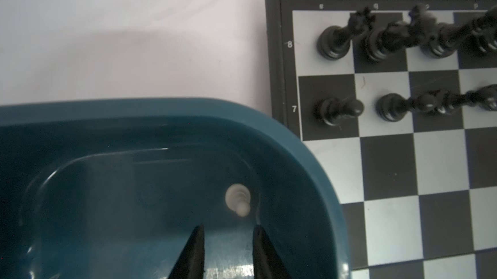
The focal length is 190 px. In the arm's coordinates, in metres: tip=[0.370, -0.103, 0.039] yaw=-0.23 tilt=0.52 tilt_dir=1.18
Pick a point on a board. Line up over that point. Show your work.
Board: pixel (416, 172)
Going straight down, the gripper lands at: (223, 217)
Gap right in the image ≈ 0.116 m
Gap up in the image ≈ 0.025 m
Image right, in the arm's axes = (cos(yaw), sin(yaw)) = (cos(-0.23), sin(-0.23)) = (0.974, -0.228)
Image up, in the arm's axes = (-sin(yaw), cos(yaw)) = (0.228, 0.974)
Move = gap right × image right + gap up × image up = 0.116 × (0.974, -0.228) + 0.025 × (0.228, 0.974) = (0.119, -0.002) m
Goal = tip + move = (0.370, -0.103) + (0.119, -0.002) = (0.489, -0.105) m
Length of the move = √(0.119² + (-0.002)²) = 0.119 m
Already lined up (within 0.02 m)? 0.119 ≥ 0.02, so no
